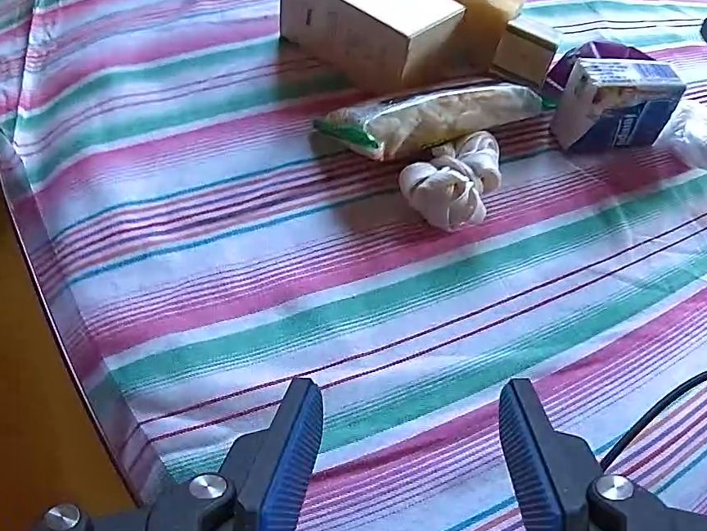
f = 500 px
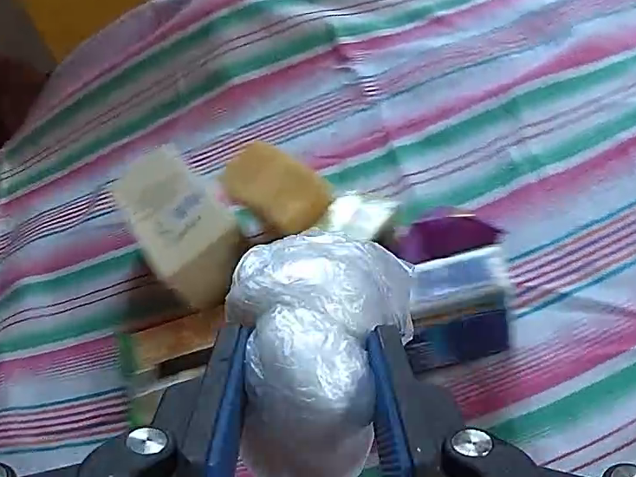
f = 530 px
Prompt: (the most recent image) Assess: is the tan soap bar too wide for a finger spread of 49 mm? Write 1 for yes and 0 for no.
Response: 0

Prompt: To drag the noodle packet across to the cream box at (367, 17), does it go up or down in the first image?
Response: up

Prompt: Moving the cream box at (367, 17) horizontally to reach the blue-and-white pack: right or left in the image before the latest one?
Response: right

